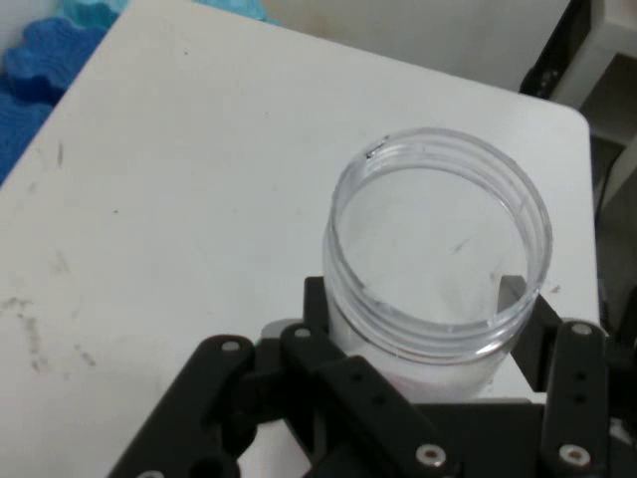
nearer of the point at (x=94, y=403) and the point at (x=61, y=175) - The point at (x=94, y=403).
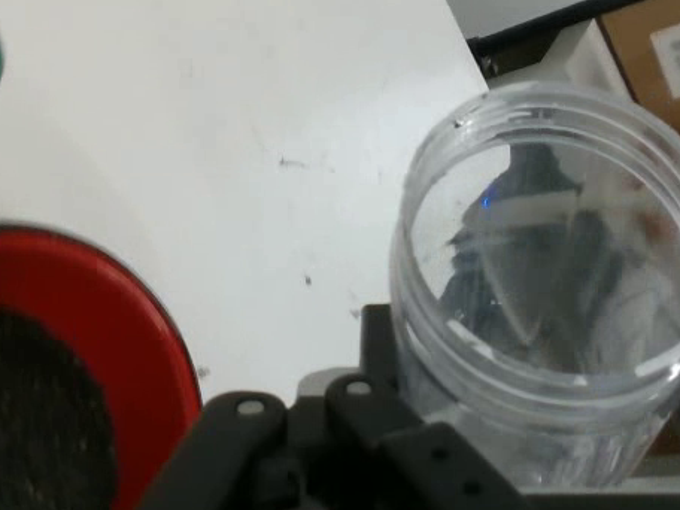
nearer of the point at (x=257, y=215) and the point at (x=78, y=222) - The point at (x=78, y=222).
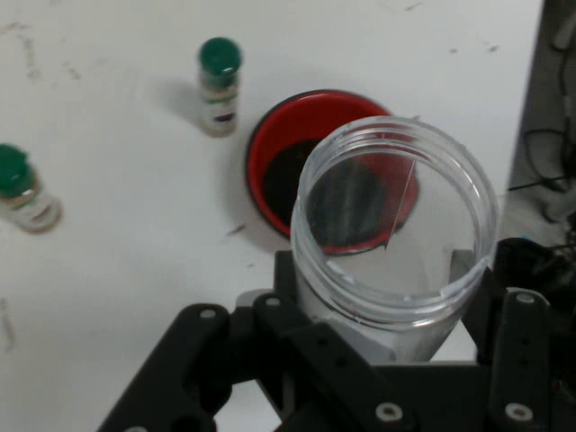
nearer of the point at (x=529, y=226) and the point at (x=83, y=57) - The point at (x=83, y=57).
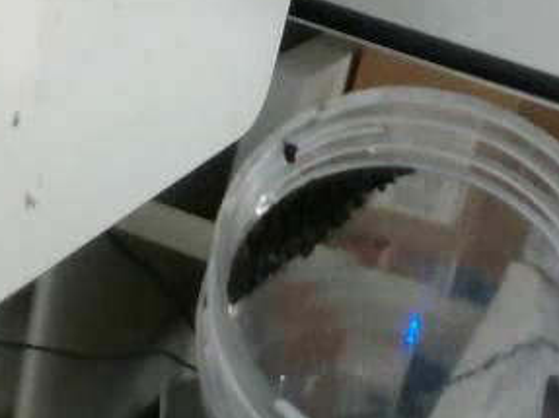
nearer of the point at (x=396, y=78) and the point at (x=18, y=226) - The point at (x=18, y=226).
